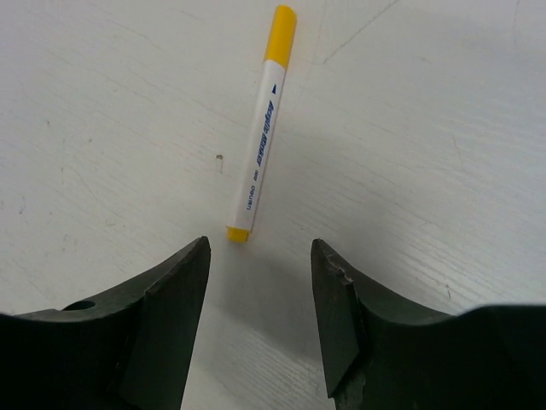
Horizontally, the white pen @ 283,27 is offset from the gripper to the right.
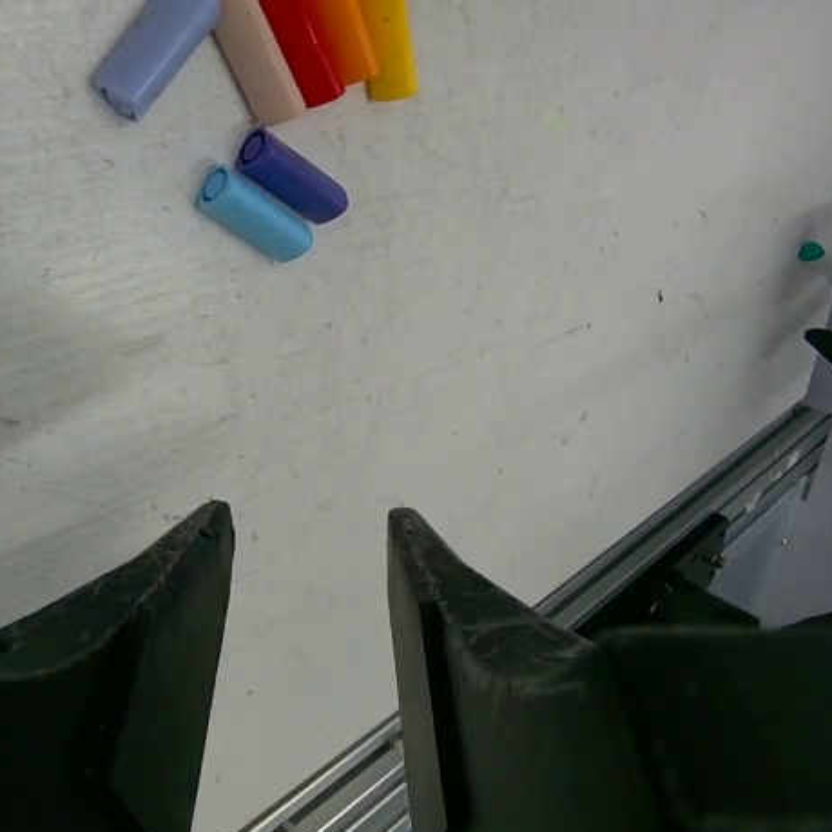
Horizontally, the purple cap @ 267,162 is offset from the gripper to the left.
